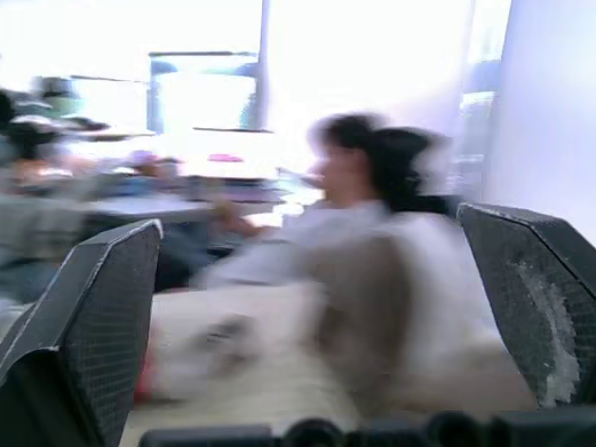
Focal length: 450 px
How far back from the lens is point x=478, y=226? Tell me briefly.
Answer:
About 10.0 centimeters.
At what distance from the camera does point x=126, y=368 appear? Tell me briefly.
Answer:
That's 7.9 centimeters.
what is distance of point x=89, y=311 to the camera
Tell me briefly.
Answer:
Close to 6.7 centimeters.
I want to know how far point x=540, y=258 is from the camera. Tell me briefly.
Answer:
Roughly 7.6 centimeters.
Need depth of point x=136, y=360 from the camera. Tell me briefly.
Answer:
Maybe 8.5 centimeters.
